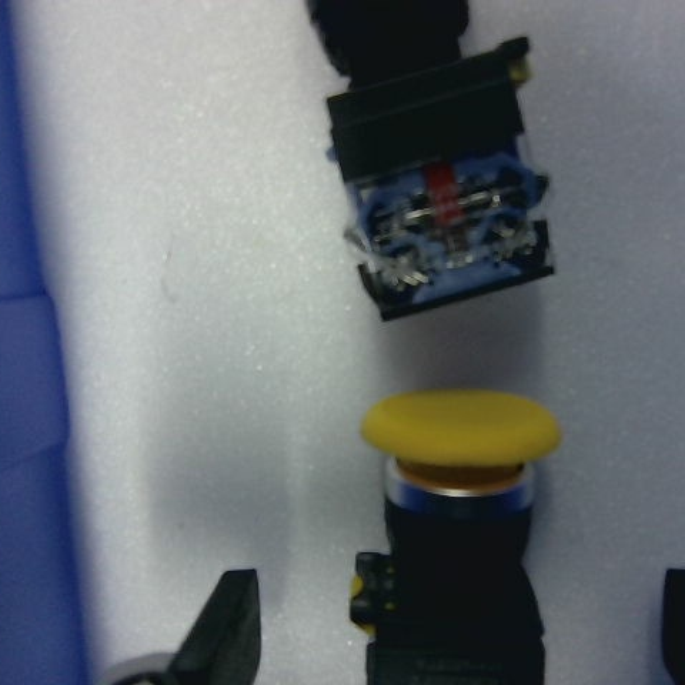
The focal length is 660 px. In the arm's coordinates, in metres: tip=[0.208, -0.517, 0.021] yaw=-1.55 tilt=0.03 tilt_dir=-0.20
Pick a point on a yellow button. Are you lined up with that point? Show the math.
Yellow button: pixel (427, 427)
Spot straight below the gripper: (467, 582)
Error right in the picture: about -0.009 m
Error up in the picture: about 0.043 m
Picture right, in the arm's axes = (cos(yaw), sin(yaw)) = (cos(-1.55), sin(-1.55)) = (0.021, -1.000)
Picture up, in the arm's axes = (-sin(yaw), cos(yaw)) = (1.000, 0.021)
Move = error right * picture right + error up * picture up = -0.009 * (0.021, -1.000) + 0.043 * (1.000, 0.021) = (0.043, 0.010) m
New position = tip + move = (0.208, -0.517) + (0.043, 0.010) = (0.251, -0.507) m
Length of the move = sqrt(0.043^2 + 0.010^2) = 0.044 m
Lined up (within 0.02 m)? 0.044 >= 0.02, so no
